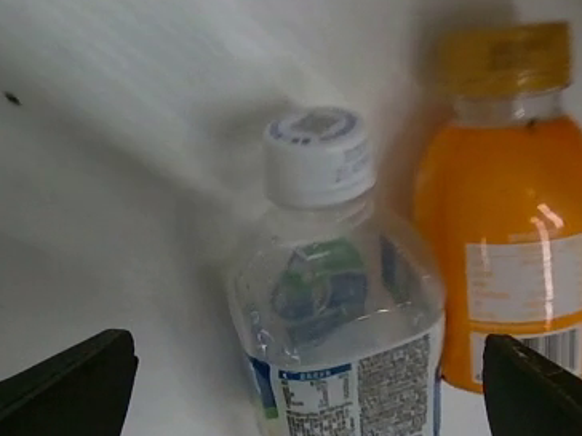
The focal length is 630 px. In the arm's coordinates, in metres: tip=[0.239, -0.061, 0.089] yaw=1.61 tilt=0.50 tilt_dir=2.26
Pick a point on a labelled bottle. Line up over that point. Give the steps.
Labelled bottle: pixel (336, 294)
Going straight down, the gripper lands at: (218, 203)
Gap right in the image: about 0.020 m
Gap up in the image: about -0.007 m
Image right, in the arm's axes = (cos(yaw), sin(yaw)) = (cos(1.61), sin(1.61)) = (-0.039, 0.999)
Image up, in the arm's axes = (-sin(yaw), cos(yaw)) = (-0.999, -0.039)
Move = gap right * image right + gap up * image up = 0.020 * (-0.039, 0.999) + (-0.007) * (-0.999, -0.039) = (0.006, 0.020) m
Goal = tip + move = (0.239, -0.061) + (0.006, 0.020) = (0.245, -0.041) m
Distance to move = sqrt(0.006^2 + 0.020^2) = 0.021 m
Lined up before the move (within 0.02 m)? 0.021 >= 0.02, so no
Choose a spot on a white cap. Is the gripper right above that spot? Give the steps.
White cap: pixel (318, 157)
Going straight down, the gripper lands at: (218, 203)
Gap right in the image: about 0.019 m
Gap up in the image: about 0.030 m
Image right, in the arm's axes = (cos(yaw), sin(yaw)) = (cos(1.61), sin(1.61)) = (-0.039, 0.999)
Image up, in the arm's axes = (-sin(yaw), cos(yaw)) = (-0.999, -0.039)
Move = gap right * image right + gap up * image up = 0.019 * (-0.039, 0.999) + 0.030 * (-0.999, -0.039) = (-0.031, 0.018) m
Goal = tip + move = (0.239, -0.061) + (-0.031, 0.018) = (0.208, -0.043) m
Distance to move = sqrt((-0.031)^2 + 0.018^2) = 0.036 m
Lined up (within 0.02 m)? 0.036 >= 0.02, so no
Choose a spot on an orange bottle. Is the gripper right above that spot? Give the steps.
Orange bottle: pixel (510, 181)
Going straight down, the gripper lands at: (218, 203)
Gap right in the image: about 0.078 m
Gap up in the image: about 0.016 m
Image right, in the arm's axes = (cos(yaw), sin(yaw)) = (cos(1.61), sin(1.61)) = (-0.039, 0.999)
Image up, in the arm's axes = (-sin(yaw), cos(yaw)) = (-0.999, -0.039)
Move = gap right * image right + gap up * image up = 0.078 * (-0.039, 0.999) + 0.016 * (-0.999, -0.039) = (-0.019, 0.077) m
Goal = tip + move = (0.239, -0.061) + (-0.019, 0.077) = (0.220, 0.016) m
Distance to move = sqrt((-0.019)^2 + 0.077^2) = 0.079 m
Lined up (within 0.02 m)? 0.079 >= 0.02, so no
